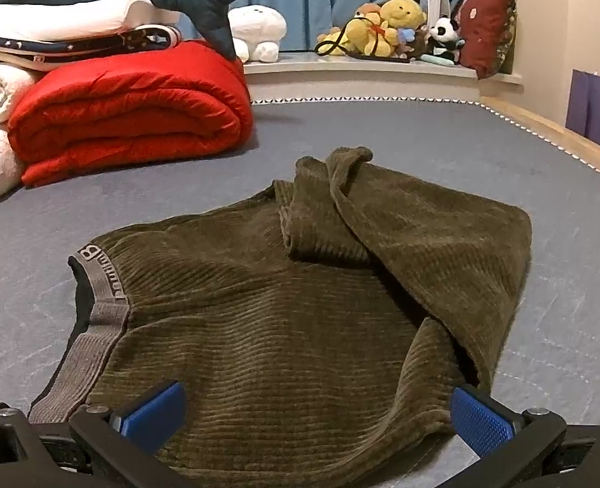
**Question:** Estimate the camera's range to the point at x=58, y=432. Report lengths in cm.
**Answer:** 7.6 centimeters

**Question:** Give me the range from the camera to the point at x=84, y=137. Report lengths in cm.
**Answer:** 83.0 centimeters

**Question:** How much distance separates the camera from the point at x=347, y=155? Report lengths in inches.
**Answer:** 24.4 inches

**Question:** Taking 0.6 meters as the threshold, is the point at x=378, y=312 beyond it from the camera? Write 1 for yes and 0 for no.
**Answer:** 0

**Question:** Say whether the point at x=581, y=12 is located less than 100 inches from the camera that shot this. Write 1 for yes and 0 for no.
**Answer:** 1

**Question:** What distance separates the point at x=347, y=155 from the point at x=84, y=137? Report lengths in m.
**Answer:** 0.613 meters

